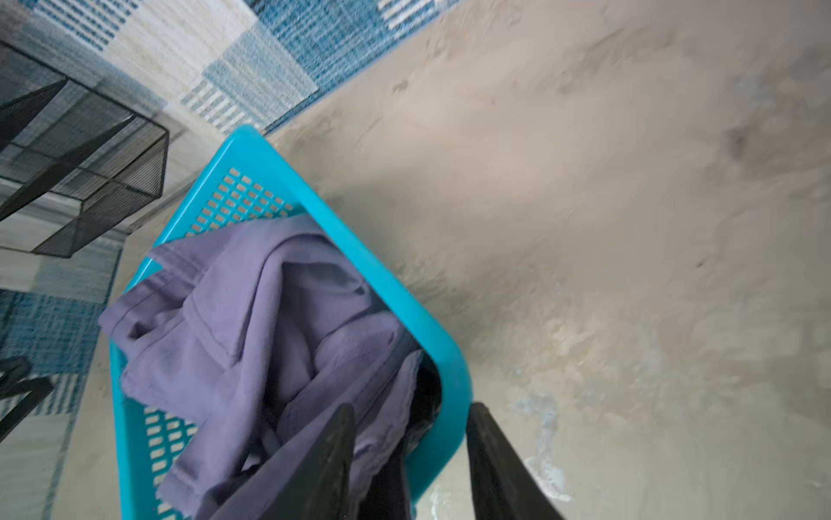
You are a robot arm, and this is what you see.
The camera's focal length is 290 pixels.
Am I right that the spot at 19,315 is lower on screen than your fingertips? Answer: No.
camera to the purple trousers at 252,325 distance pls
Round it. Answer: 0.20 m.
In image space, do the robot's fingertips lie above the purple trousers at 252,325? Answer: No.
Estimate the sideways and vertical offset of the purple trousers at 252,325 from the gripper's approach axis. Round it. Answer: 0.11 m to the left and 0.04 m down.
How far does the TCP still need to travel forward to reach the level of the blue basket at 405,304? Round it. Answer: 0.06 m.
